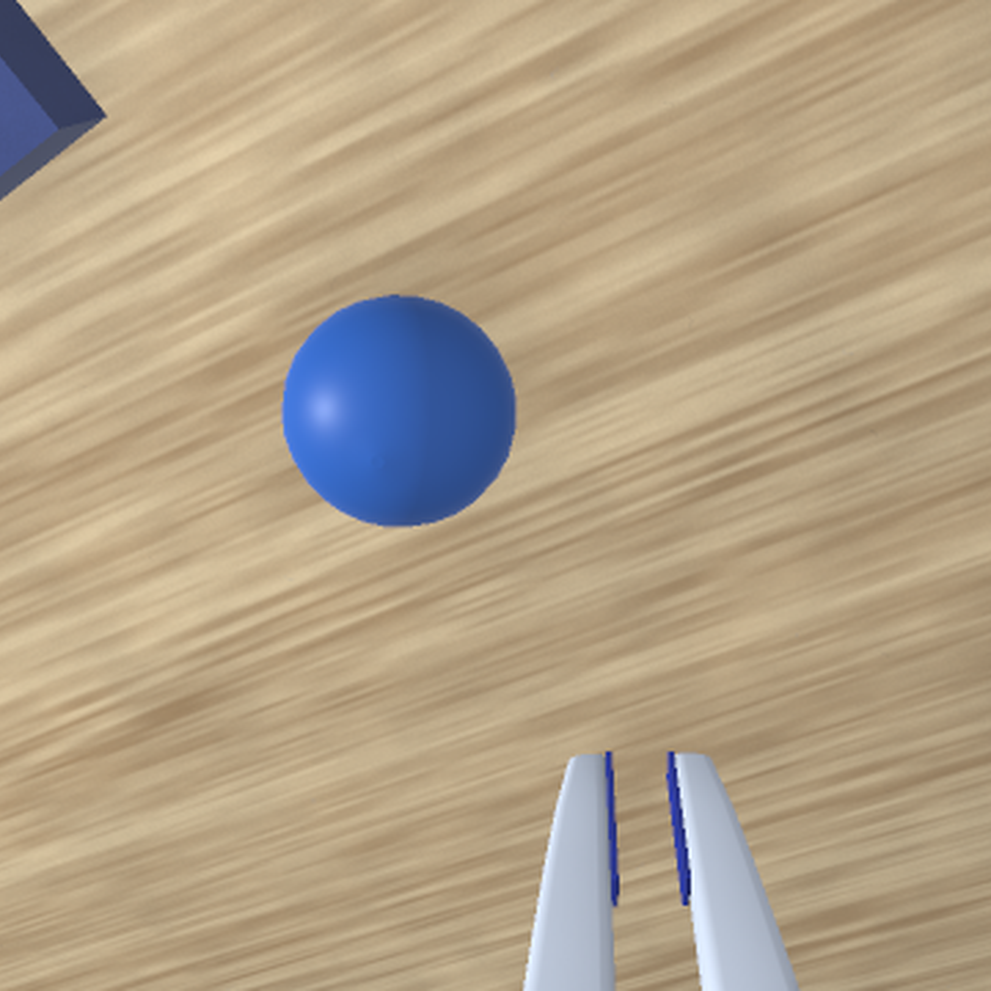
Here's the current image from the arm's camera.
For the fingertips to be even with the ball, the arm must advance 6.7 centimetres.
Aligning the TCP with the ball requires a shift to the left.
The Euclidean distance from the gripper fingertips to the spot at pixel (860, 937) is 24.3 centimetres.
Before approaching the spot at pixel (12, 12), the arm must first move 14.0 centimetres to the left and 11.7 centimetres up.
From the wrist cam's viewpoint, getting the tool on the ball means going up.
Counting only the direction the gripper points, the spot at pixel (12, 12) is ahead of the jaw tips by 11.7 centimetres.
